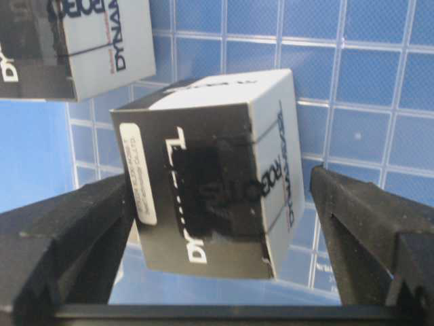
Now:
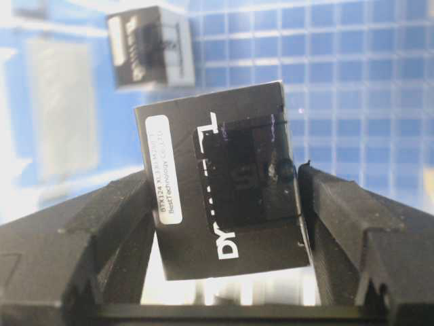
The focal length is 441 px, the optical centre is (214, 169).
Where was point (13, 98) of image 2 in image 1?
out of view
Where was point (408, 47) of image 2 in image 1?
out of view
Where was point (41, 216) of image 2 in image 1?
on the gripper
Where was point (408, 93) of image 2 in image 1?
out of view
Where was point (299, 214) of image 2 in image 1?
moved
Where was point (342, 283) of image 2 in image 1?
on the gripper
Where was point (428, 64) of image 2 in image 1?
out of view
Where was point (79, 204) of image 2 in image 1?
on the gripper
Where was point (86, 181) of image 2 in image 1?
out of view
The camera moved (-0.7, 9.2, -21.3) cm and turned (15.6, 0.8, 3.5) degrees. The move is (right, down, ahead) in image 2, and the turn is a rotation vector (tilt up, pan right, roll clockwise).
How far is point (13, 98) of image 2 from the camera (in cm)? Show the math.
Same point in image 1: out of view, so can't triangulate
Depth by eye ≈ 27.7 cm
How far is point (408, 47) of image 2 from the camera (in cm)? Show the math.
Same point in image 1: out of view, so can't triangulate
Depth by eye ≈ 33.3 cm
